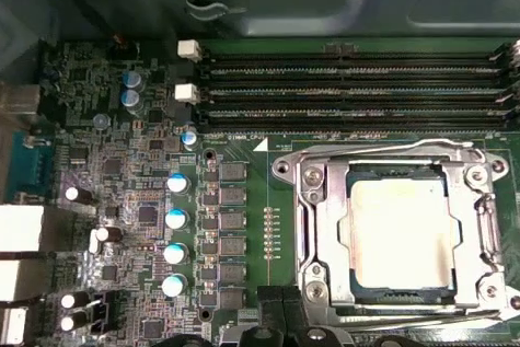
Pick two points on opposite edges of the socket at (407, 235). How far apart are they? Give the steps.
True size ≈ 8.2 cm
Opposite edges: (298, 241), (498, 231)
Apparent size = √((498 − 298)² + (241 − 231)²) = 200 px
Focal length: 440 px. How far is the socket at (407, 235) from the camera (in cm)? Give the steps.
Distance from the camera = focal length × true size / apparent size = 440 × 8.2 / 200 = 18.0 cm
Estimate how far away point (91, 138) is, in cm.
19.5
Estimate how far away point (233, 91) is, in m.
0.199
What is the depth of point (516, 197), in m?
0.186
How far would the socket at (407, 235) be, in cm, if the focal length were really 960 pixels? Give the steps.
Distance from the camera = focal length × true size / apparent size = 960 × 8.2 / 200 = 39.4 cm
